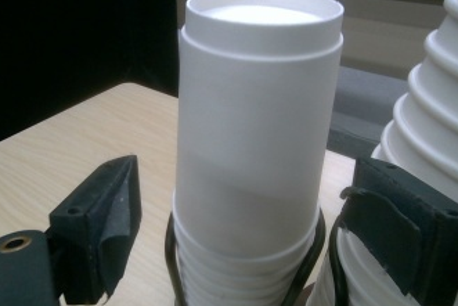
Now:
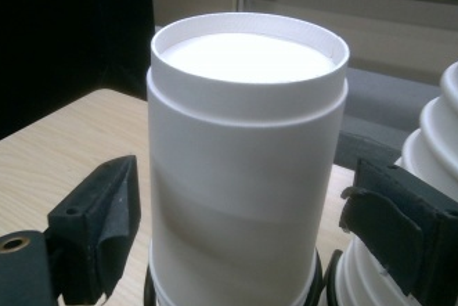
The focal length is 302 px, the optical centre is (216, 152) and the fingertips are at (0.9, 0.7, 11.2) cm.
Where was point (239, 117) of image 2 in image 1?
[255, 52]
